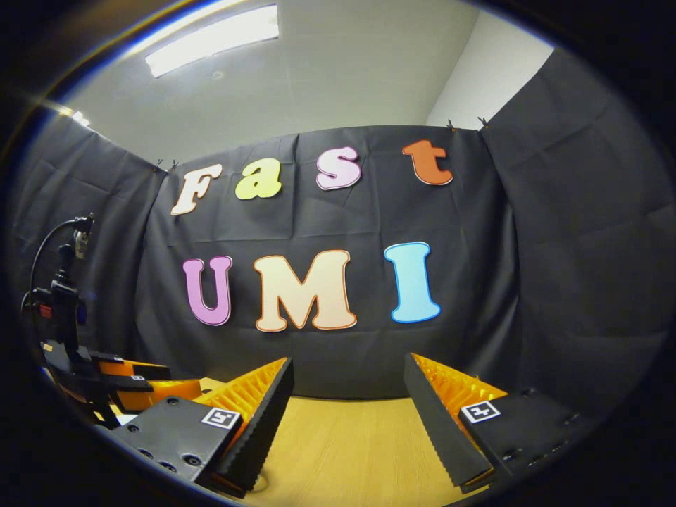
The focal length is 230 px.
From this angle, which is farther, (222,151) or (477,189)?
(222,151)

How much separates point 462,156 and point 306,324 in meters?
1.066

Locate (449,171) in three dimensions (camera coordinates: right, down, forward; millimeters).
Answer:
(484, -413, 844)

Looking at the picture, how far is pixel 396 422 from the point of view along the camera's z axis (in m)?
0.477

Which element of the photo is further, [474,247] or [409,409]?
[474,247]

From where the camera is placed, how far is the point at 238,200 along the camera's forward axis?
89.2cm

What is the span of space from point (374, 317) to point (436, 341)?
0.240 m

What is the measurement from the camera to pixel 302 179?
0.894 metres

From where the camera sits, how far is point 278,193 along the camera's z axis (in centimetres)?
87.7

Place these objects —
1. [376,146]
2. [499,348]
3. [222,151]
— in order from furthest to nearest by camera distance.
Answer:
[222,151] > [376,146] > [499,348]

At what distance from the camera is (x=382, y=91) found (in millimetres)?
1666

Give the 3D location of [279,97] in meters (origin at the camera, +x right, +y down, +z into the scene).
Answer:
(-0.596, -1.753, 1.674)

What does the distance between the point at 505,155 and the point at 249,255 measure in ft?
4.042

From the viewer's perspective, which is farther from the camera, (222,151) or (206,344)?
(222,151)

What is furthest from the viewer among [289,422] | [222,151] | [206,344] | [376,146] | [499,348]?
[222,151]

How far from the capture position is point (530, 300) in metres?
0.616

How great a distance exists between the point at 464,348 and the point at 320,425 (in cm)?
57.0

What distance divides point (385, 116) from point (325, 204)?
6.668ft

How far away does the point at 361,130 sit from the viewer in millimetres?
956

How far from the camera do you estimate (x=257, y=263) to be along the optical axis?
2.594ft

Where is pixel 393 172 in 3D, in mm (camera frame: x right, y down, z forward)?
(229, -385, 862)

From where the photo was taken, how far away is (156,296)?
2.619 feet

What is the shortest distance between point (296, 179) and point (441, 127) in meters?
0.832
